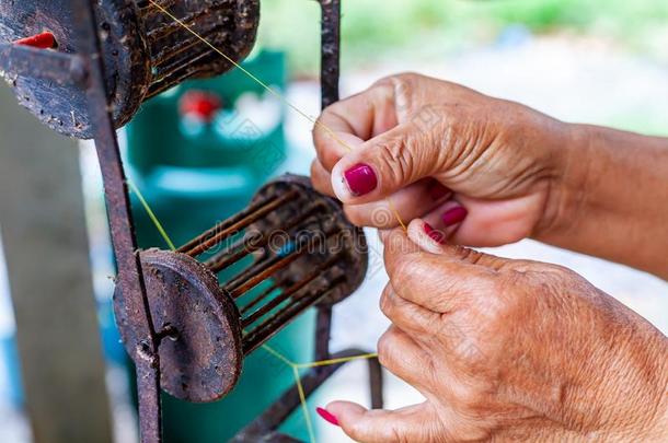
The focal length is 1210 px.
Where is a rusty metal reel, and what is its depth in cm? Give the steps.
Position in the image: (188, 327)
Opposite edges: (157, 249), (216, 399)
Apparent size = sqrt((216 - 157)^2 + (399 - 249)^2) = 161 px
Physical size: about 6.6 cm
Distance from the camera = focal length * physical size / apparent size = 1210 * 6.6 / 161 = 49.6 cm
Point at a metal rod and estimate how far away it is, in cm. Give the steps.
Position in the image: (232, 225)
Opposite edges: (182, 253), (296, 191)
Apparent size = sqrt((296 - 182)^2 + (253 - 191)^2) = 130 px
Physical size: about 5.8 cm
Distance from the camera = focal length * physical size / apparent size = 1210 * 5.8 / 130 = 54.0 cm
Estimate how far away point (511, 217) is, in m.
0.63
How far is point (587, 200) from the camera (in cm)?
63.8
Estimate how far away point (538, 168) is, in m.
0.61
